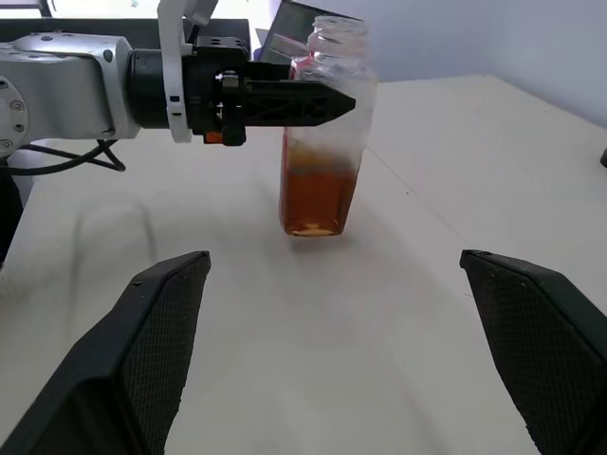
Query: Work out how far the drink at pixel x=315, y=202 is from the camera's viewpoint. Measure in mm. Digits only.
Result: 295
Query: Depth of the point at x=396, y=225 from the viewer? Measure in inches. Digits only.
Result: 14.0
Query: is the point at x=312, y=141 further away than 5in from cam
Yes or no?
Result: yes
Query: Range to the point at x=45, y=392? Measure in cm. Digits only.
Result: 5.4
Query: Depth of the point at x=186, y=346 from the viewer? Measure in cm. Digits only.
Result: 8.1
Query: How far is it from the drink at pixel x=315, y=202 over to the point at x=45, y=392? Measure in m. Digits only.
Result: 0.249
